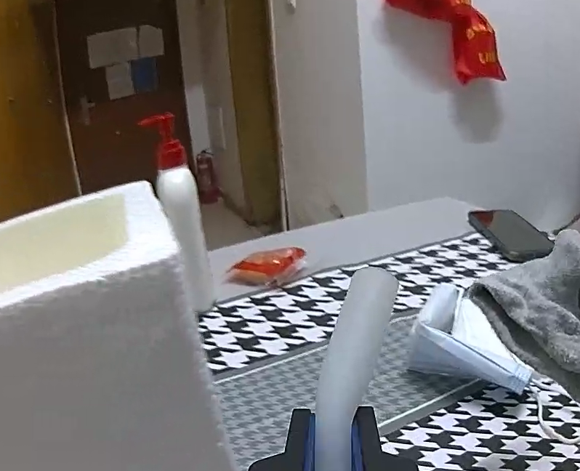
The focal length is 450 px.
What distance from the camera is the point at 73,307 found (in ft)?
0.461

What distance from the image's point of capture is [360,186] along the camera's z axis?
1.589 meters

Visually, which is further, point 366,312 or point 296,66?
point 296,66

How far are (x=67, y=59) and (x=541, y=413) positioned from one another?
3.994 m

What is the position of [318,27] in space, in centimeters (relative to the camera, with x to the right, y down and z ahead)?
(9.5, -81.9, 161.7)

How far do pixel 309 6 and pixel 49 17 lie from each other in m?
2.404

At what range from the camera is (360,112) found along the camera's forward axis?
1.481 m

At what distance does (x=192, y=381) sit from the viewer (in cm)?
16.5

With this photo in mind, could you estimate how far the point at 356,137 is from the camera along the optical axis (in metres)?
1.540

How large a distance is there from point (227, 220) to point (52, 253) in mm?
3031

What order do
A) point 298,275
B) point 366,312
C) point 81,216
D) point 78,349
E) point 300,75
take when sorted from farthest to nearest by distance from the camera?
point 300,75, point 298,275, point 81,216, point 78,349, point 366,312

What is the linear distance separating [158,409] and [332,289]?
12.62 inches

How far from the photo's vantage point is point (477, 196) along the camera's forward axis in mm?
1737

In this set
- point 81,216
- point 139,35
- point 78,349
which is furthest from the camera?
point 139,35

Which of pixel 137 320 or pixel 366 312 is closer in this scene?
pixel 366 312

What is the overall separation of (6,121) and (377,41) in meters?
1.511

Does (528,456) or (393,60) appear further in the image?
(393,60)

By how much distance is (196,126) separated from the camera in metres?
3.832

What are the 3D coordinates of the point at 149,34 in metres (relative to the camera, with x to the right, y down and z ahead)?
(-1.218, -1.754, 3.453)

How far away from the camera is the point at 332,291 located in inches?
18.25

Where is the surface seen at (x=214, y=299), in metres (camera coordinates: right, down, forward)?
(-0.080, 0.066, 0.460)

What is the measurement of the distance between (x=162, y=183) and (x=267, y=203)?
263.6cm

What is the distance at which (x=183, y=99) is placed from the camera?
373.1cm
